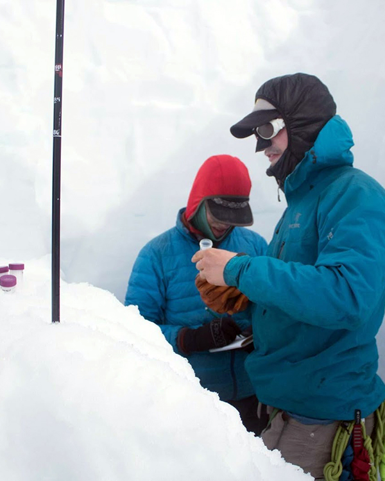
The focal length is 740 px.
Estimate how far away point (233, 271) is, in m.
2.036
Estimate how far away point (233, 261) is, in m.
2.053
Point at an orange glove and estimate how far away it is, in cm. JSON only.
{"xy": [221, 297], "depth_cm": 225.0}
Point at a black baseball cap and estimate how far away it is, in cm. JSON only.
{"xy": [255, 118], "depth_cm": 226.4}
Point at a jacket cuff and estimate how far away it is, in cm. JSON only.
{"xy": [234, 269], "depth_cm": 203.6}
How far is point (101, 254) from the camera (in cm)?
340.1
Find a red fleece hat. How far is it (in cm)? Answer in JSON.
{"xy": [222, 186], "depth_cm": 273.4}
